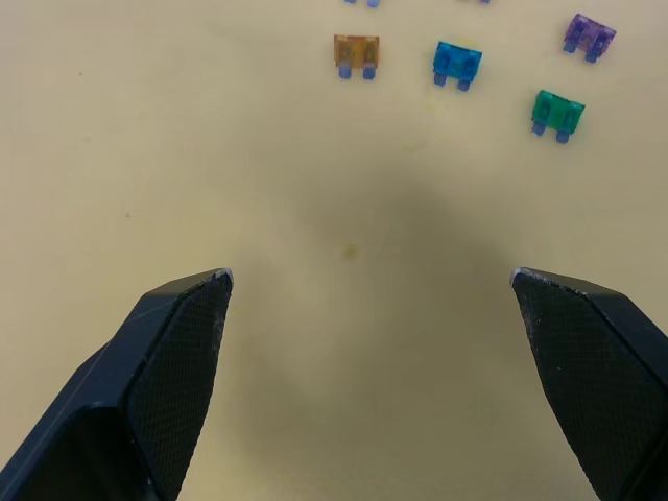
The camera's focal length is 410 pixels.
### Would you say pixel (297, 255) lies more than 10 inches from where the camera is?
No.

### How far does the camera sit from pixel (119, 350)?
2.4 inches from the camera.

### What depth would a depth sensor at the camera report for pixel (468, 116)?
I'd estimate 6.8 inches.

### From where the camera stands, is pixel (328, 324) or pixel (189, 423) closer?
Should be pixel (189, 423).

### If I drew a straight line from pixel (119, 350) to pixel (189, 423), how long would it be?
Just about 0.8 inches.

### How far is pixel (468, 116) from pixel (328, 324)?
I get 4.2 inches.

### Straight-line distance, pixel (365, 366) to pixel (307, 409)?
I get 0.9 inches.

